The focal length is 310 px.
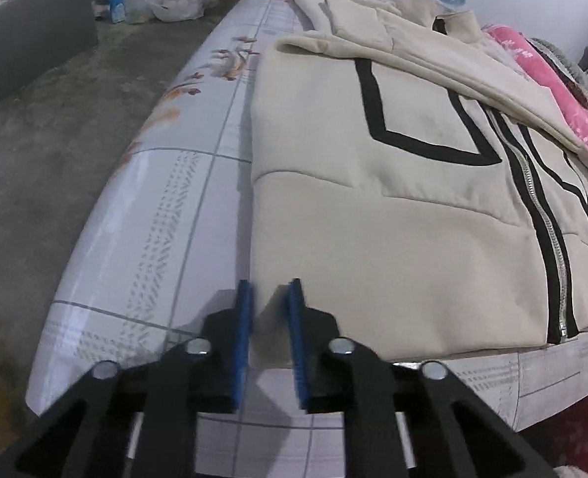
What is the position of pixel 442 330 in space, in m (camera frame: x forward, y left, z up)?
(0.133, -0.073, -0.045)

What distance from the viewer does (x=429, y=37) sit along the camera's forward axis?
300 mm

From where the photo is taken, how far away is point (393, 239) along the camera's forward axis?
0.497ft

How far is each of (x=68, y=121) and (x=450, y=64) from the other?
103.5 cm

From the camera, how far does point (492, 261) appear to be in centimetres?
16.1

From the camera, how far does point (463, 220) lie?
0.17 metres

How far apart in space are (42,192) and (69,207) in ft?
0.39

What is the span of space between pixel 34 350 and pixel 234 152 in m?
0.67

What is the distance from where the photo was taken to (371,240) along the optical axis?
0.486ft

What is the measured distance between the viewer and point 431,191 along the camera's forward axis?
17.8 centimetres

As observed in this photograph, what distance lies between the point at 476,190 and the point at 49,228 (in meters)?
0.83

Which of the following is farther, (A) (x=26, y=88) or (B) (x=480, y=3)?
(B) (x=480, y=3)

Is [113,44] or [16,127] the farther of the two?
[113,44]

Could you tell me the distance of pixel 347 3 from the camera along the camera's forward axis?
30.4 cm

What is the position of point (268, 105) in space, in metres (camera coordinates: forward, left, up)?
(0.184, 0.015, 0.086)

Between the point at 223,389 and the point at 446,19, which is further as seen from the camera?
the point at 446,19

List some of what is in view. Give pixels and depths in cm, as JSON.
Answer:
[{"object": "cream jacket", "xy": [392, 197], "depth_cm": 17.0}, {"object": "bed", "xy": [188, 177], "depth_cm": 15.3}]

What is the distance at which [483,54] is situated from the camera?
338 millimetres
